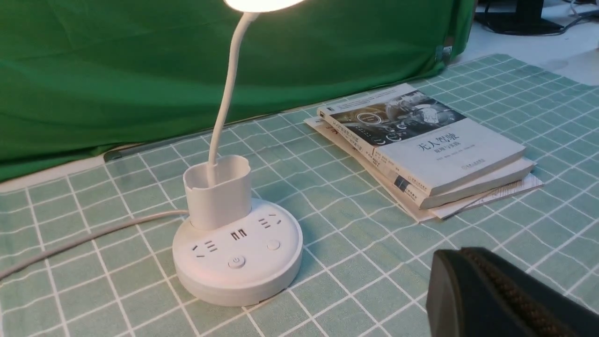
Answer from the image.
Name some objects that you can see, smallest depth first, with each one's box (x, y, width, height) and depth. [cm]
white desk lamp: [172, 0, 132, 307], 41.6 cm
green cloth: [0, 0, 474, 181], 54.6 cm
book: [317, 84, 209, 112], 59.9 cm
black monitor stand: [475, 0, 88, 36], 115.5 cm

